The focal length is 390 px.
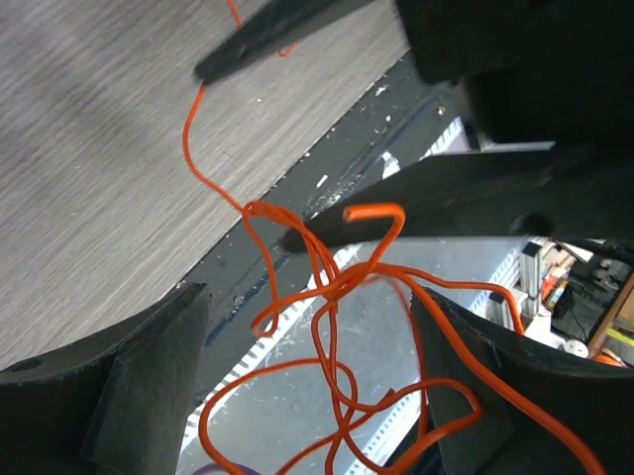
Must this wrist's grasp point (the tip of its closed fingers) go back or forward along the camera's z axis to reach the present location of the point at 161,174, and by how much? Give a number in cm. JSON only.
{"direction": "forward", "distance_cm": 8.7}

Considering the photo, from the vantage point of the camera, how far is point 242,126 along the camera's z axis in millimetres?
259

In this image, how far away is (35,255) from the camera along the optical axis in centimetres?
20.8

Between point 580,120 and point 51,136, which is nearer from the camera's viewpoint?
point 580,120

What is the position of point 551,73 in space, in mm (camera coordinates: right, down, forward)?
(62, -44, 103)

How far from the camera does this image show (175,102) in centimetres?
22.5

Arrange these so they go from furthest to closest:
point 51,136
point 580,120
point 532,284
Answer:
point 532,284, point 51,136, point 580,120

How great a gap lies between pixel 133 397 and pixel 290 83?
236 mm

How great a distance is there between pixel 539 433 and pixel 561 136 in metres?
0.084

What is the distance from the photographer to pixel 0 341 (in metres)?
0.213

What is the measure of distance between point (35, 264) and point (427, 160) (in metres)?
0.210

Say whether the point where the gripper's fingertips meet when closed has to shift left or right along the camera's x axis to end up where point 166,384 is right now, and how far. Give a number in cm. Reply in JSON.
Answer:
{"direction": "left", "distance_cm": 3.7}

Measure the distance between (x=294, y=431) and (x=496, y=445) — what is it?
415mm

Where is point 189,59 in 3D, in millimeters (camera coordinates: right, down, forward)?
(-73, -103, 221)

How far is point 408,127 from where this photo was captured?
0.371 meters

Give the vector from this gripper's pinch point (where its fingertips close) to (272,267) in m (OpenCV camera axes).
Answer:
(-0.033, 0.004, 0.164)

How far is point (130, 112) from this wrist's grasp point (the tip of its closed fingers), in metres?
0.147

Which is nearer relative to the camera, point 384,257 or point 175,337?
point 175,337

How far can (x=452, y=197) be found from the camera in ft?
0.360

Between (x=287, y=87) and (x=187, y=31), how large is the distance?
76mm

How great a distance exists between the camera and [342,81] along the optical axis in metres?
0.300

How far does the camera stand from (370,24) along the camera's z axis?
296 mm

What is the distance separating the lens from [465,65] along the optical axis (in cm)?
12.4

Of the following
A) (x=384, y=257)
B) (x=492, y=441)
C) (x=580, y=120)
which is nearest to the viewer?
(x=492, y=441)

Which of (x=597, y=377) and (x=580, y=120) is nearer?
(x=597, y=377)

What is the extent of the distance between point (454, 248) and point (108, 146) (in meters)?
0.448

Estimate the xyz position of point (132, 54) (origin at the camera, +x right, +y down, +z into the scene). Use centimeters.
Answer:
(-9.7, -9.7, 20.2)
